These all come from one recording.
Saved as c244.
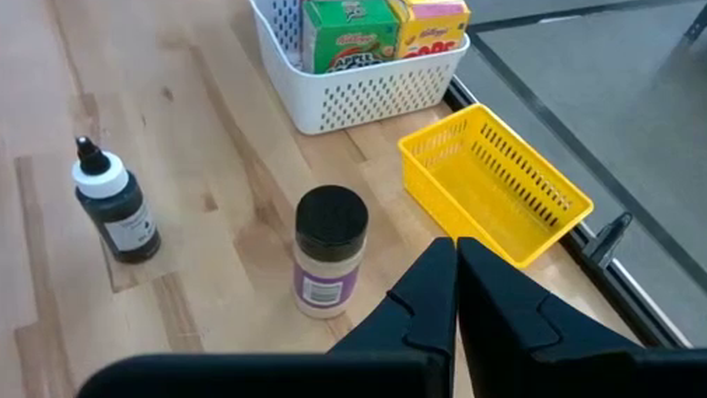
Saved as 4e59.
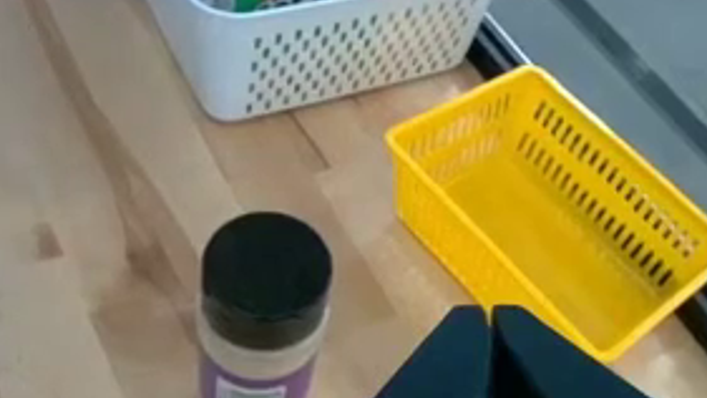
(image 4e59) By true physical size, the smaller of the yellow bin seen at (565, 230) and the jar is the jar.
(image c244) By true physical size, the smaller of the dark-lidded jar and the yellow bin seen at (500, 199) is the dark-lidded jar.
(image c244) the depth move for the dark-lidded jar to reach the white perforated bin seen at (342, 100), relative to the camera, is farther
